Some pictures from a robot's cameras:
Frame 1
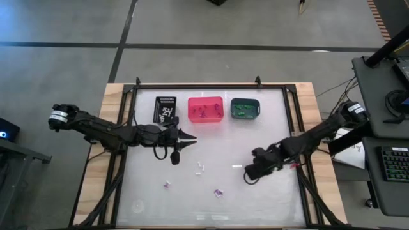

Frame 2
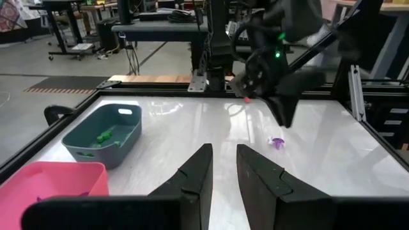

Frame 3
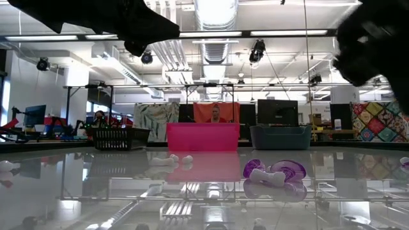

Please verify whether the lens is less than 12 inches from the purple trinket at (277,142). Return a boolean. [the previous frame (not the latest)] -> False
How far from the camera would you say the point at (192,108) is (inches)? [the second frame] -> 22.2
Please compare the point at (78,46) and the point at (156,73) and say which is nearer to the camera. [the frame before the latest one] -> point at (156,73)
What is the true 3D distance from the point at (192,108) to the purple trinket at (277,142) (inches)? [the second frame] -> 9.4
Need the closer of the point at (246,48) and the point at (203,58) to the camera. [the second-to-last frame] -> point at (203,58)
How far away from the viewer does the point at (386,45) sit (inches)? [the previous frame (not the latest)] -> 72.6
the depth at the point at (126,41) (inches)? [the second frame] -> 38.4
